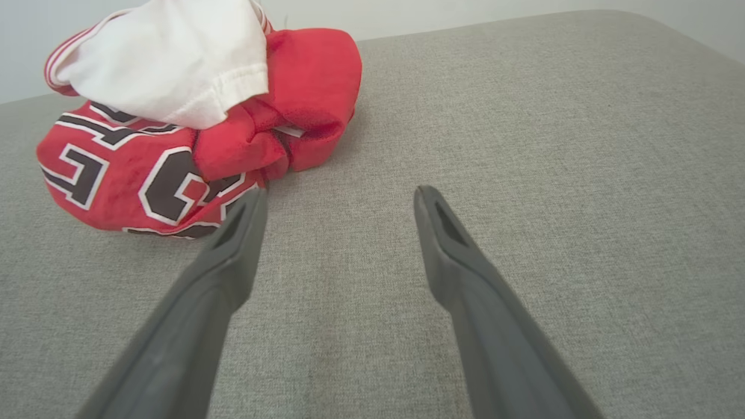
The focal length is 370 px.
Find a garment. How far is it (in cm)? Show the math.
Pixel: (188, 116)
Endpoints: (95, 102), (260, 22)
Apparent size = √((260 − 95)² + (102 − 22)²) = 183 px
Actual size ≈ 10.2 cm
Distance = focal length × actual size ÷ apparent size = 370 × 10.2 ÷ 183 = 20.6 cm
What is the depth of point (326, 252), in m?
0.211
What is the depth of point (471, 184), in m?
0.230
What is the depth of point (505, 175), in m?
0.232
